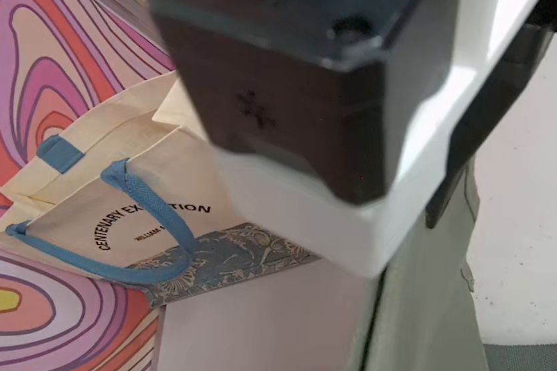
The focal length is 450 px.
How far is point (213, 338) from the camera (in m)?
0.59
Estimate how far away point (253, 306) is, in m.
0.57
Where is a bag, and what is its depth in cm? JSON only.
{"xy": [89, 229], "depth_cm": 50.6}
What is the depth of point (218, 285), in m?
0.62
